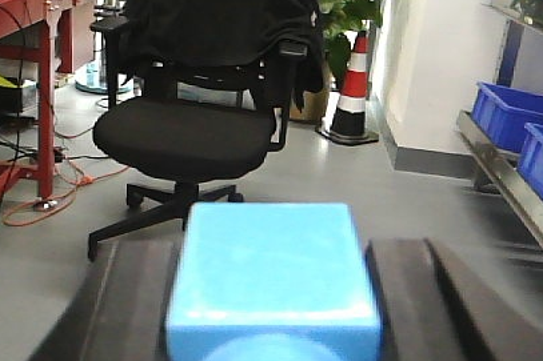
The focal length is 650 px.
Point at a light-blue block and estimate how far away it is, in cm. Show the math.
Pixel: (275, 324)
Endpoints: (166, 327), (379, 327)
Span in the image = 379 - 166 = 213 px
Physical span: about 2.8 cm
Depth = focal length * physical span / span in the image = 650 * 2.8 / 213 = 8.5 cm
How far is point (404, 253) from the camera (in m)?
0.10
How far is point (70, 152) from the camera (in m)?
2.65
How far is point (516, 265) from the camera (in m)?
2.25
